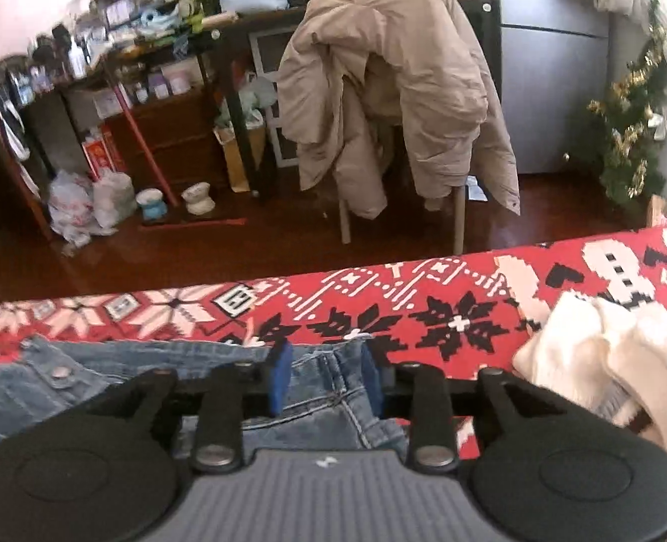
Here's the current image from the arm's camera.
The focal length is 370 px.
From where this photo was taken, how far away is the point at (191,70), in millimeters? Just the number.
1265
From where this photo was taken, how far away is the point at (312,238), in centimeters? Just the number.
125.8
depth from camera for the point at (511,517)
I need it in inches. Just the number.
1.5
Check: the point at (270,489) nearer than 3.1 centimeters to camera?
No
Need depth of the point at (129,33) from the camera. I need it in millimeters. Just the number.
1106
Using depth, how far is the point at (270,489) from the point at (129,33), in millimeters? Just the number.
1656
